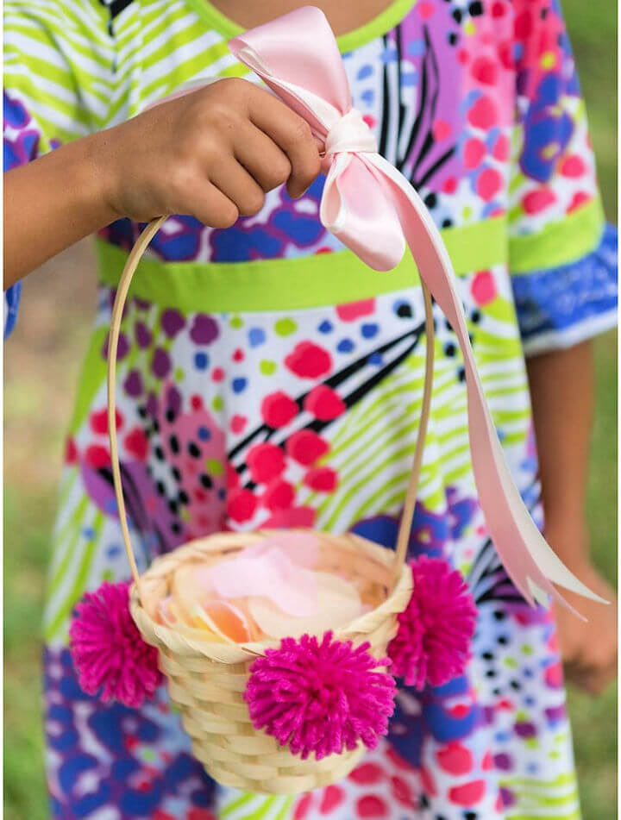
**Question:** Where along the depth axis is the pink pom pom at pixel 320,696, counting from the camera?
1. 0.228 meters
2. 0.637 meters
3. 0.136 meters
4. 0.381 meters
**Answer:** 2. 0.637 meters

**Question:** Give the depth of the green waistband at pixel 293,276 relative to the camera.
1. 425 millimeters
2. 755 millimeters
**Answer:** 2. 755 millimeters

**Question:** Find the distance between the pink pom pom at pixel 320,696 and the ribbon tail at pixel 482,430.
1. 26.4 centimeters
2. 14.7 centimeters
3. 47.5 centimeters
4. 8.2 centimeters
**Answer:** 2. 14.7 centimeters

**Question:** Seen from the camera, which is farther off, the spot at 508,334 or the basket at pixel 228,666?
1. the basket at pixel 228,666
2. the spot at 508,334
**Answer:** 2. the spot at 508,334

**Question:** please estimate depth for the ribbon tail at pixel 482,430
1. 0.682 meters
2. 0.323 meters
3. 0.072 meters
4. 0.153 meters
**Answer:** 1. 0.682 meters

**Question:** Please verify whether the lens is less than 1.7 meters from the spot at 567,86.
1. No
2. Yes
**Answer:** 2. Yes

